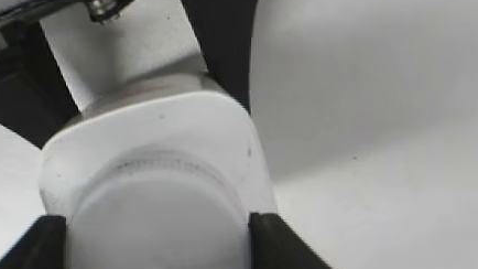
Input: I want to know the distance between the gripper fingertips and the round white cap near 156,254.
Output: Looks like 1.7 cm.
